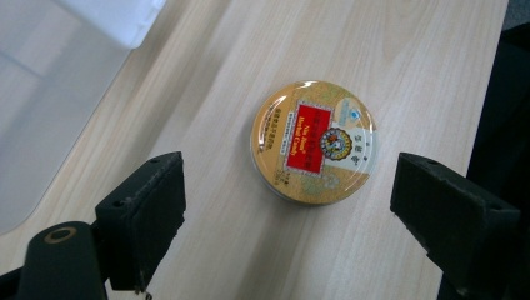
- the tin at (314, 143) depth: 14.9 centimeters.
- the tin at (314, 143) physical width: 6.9 centimeters.
